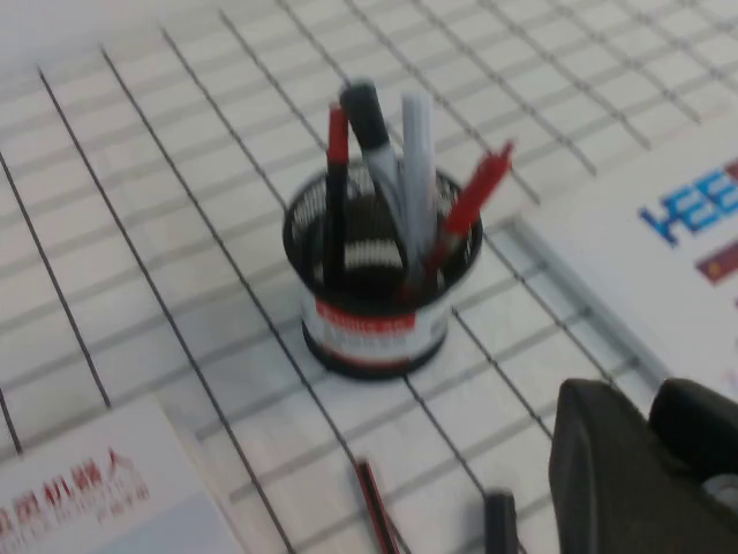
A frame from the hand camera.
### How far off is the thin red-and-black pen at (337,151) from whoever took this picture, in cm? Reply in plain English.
From where the picture was taken, the thin red-and-black pen at (337,151) is about 31.9 cm away.

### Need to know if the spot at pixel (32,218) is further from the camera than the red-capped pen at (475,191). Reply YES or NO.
YES

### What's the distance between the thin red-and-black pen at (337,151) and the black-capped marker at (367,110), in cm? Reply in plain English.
The distance of the thin red-and-black pen at (337,151) from the black-capped marker at (367,110) is about 2.5 cm.

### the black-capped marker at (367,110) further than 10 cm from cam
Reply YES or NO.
YES

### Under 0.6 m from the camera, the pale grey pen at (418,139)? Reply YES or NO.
YES

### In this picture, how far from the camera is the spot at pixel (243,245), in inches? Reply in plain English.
Looking through the camera, the spot at pixel (243,245) is about 17.2 in away.

